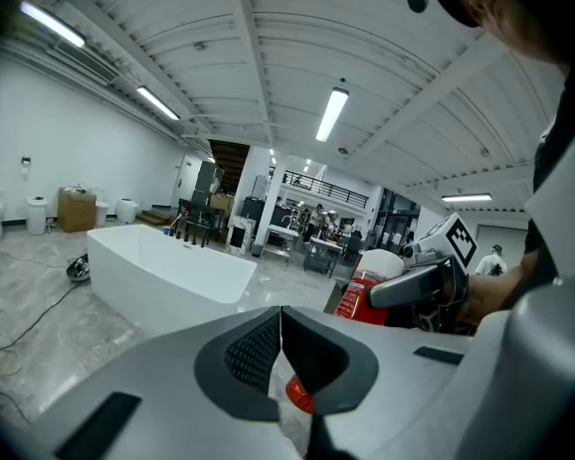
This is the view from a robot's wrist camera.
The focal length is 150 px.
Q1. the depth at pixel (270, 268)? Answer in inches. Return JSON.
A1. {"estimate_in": 115.4}

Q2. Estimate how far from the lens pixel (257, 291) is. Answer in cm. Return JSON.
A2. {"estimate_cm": 194.4}

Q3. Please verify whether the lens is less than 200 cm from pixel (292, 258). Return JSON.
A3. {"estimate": false}

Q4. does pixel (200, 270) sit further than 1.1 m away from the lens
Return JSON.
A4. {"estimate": true}

